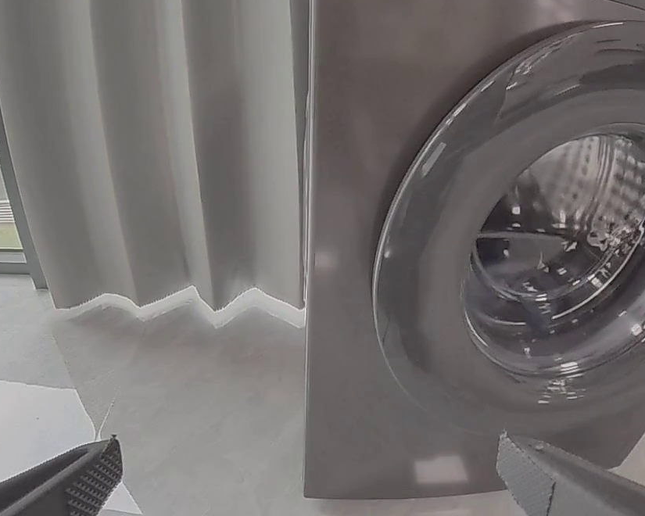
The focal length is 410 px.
Is the white curtain at pixel [144, 33] or the point at [270, 279] the nearer one? Answer in JSON.
Answer:
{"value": "white curtain at pixel [144, 33]"}
Is the point at [399, 280] less than 60 centimetres from the camera? Answer in JSON.
Answer:
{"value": true}
If I'm looking through this camera, how far away is the point at [447, 107]? (Unit: centimeters) Answer in JSON.
Answer:
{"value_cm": 30.7}
Please compute the straight-line distance between the point at [256, 315] and the white curtain at pixel [144, 33]. (Unit: centimeters) Answer in JSON.
Answer:
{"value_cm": 71.7}
If I'm looking through this camera, how far away is the point at [26, 82]? (Unit: centimeters) Answer in JSON.
Answer:
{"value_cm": 70.3}
What is the distance between the camera and the point at [256, 315]? (Unit: centimeters) Answer in JSON.
Answer:
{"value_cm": 103.5}
Need depth of the point at [544, 137] from the camera. (Unit: centimeters) Answer in JSON.
Answer:
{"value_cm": 32.2}
camera to the point at [344, 159] distance pls
(Unit: centimeters) Answer in JSON.
Answer:
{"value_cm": 32.7}
